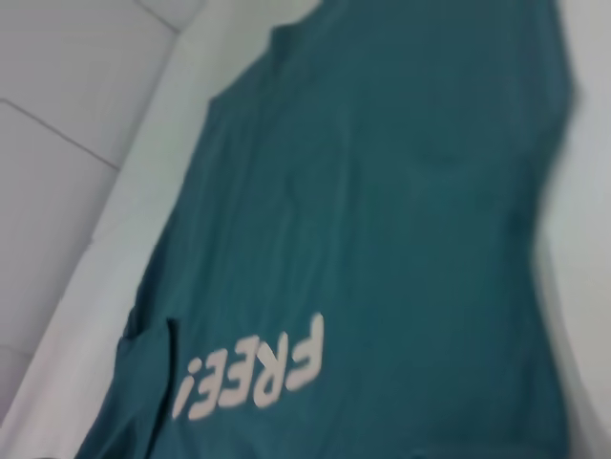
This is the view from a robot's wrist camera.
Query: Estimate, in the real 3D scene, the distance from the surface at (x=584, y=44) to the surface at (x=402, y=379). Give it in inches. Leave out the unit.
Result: 8.4
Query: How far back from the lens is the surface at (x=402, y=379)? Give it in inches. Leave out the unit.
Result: 11.9
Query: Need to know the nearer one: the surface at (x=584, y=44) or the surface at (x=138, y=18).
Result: surface at (x=584, y=44)
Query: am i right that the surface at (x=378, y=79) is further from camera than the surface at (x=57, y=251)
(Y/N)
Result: N
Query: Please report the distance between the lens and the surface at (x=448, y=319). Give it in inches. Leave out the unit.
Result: 11.8
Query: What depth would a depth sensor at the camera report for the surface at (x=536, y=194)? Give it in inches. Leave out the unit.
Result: 12.0
